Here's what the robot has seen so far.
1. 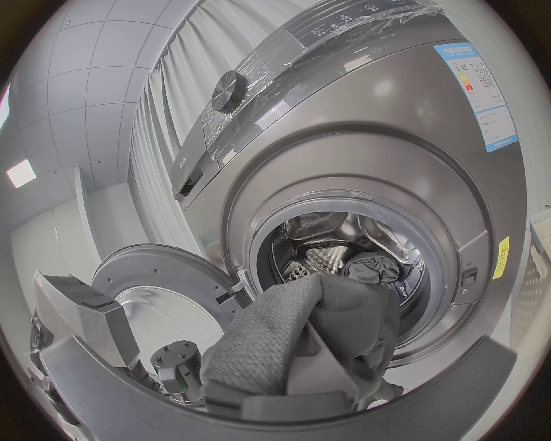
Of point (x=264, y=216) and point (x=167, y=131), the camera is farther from point (x=167, y=131).
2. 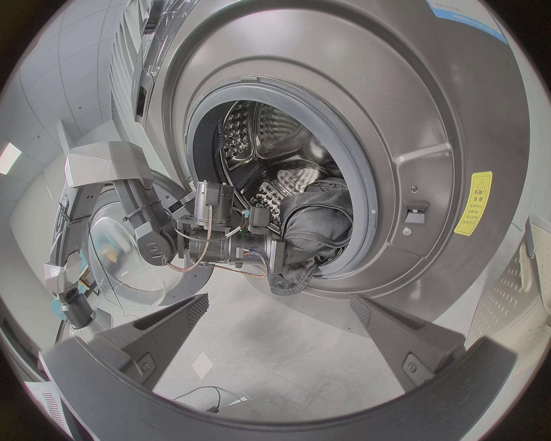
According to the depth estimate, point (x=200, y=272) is 38.5 cm from the camera.
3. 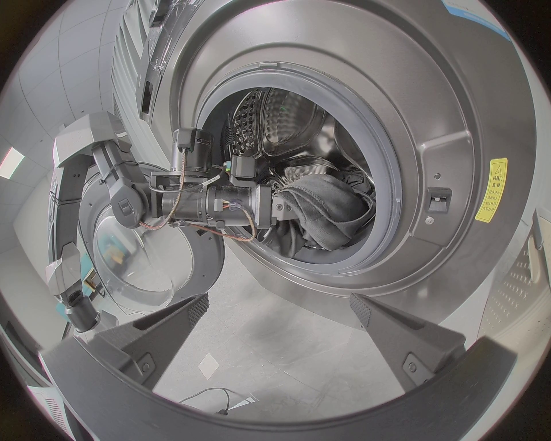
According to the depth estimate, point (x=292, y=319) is 49.1 cm from the camera.
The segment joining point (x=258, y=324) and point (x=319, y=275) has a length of 41.8 cm.
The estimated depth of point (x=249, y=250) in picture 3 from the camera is 39.7 cm.
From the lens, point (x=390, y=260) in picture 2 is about 14.0 cm away.
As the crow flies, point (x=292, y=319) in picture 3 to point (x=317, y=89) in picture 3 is 62.0 cm.
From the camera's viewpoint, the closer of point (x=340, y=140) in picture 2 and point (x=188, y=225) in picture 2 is point (x=340, y=140) in picture 2.
